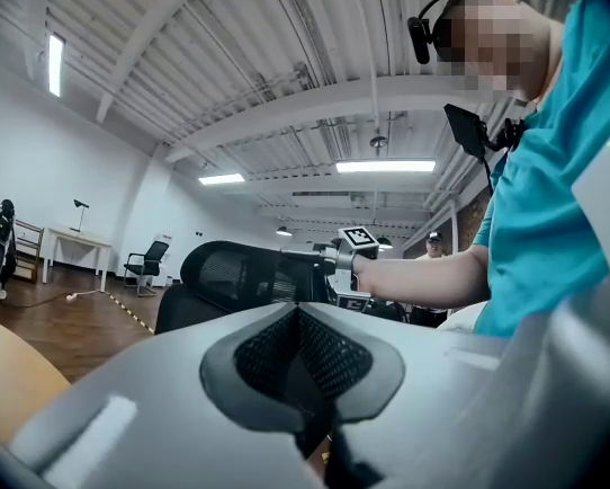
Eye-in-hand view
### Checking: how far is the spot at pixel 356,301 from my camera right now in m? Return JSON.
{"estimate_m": 0.261}

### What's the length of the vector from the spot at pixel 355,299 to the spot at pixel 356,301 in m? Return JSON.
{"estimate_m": 0.006}

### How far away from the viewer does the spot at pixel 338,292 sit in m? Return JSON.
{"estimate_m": 0.260}

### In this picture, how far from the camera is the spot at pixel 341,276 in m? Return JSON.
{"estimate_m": 0.279}

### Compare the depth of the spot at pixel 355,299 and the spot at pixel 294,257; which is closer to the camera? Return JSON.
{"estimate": "spot at pixel 355,299"}

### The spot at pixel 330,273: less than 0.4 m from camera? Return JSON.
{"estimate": true}

